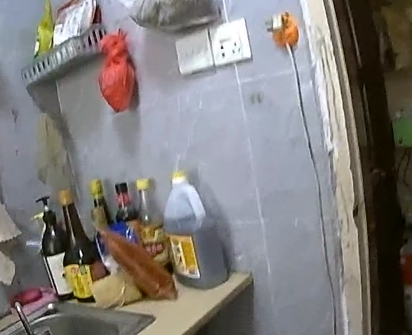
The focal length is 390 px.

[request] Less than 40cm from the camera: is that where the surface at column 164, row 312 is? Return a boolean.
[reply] false
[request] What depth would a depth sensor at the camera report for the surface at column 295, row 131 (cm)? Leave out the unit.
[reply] 75.6
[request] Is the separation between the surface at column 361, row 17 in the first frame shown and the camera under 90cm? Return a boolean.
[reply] false
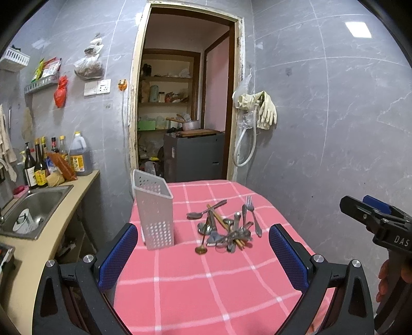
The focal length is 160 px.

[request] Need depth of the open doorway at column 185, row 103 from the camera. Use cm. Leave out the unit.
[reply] 214.7
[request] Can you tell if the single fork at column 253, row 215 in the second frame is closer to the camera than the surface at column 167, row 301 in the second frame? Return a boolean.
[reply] false
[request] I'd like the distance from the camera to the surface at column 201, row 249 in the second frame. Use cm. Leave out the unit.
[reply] 34.6
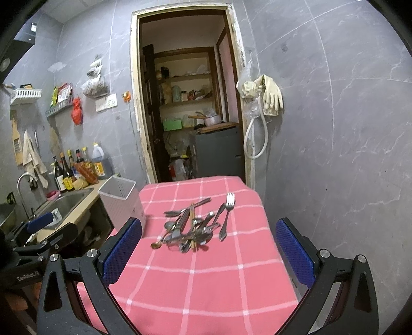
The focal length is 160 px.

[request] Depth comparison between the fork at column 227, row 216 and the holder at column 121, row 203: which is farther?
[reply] fork
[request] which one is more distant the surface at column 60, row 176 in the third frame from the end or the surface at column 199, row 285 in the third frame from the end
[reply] surface at column 60, row 176 in the third frame from the end
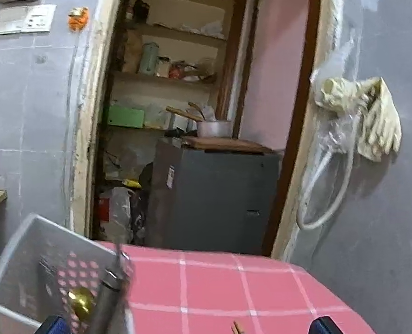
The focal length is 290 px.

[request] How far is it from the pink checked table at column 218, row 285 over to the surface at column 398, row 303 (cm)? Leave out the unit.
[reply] 56.9
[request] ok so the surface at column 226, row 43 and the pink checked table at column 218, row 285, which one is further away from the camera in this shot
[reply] surface at column 226, row 43
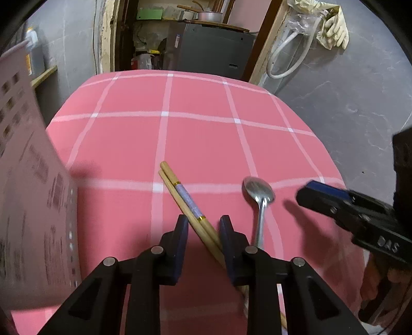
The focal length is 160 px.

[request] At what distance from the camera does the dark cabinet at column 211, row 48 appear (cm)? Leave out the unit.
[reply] 81.8
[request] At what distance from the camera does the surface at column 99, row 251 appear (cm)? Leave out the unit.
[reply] 8.9
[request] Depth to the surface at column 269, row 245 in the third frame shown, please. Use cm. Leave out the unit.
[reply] 32.4
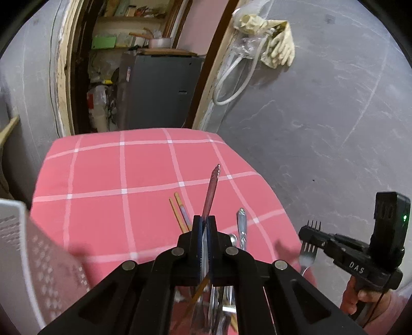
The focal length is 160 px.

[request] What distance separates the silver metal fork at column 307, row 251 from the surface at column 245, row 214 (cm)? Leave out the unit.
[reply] 12.7
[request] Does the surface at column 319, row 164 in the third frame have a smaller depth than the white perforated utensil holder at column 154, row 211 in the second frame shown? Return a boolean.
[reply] false
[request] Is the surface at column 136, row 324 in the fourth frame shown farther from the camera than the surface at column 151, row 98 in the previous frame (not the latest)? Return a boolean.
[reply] true
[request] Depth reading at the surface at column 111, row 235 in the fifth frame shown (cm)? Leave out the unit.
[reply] 10.0
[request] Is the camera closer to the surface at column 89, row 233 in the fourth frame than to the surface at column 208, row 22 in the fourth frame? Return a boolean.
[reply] true
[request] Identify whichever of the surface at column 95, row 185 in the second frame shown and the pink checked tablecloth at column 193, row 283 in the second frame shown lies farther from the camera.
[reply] surface at column 95, row 185 in the second frame shown
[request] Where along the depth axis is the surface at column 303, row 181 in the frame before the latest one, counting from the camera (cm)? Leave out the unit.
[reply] 17.3
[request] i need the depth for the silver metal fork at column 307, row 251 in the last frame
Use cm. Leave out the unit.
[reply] 15.4
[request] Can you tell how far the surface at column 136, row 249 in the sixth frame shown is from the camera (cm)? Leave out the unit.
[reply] 18.7
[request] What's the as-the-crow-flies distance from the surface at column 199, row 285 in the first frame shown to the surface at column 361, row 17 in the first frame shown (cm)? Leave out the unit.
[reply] 129.3
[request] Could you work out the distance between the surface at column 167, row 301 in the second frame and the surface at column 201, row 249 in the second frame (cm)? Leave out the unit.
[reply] 15.7
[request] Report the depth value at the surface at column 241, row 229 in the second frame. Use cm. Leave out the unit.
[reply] 40.9
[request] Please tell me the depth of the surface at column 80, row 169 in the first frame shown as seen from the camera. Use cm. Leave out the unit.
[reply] 110.3
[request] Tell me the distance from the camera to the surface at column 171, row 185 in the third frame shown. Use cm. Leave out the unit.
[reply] 68.4
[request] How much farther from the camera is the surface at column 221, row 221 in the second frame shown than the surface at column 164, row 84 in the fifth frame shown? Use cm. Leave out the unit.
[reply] 22.8
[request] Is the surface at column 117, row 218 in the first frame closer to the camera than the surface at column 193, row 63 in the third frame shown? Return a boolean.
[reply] true
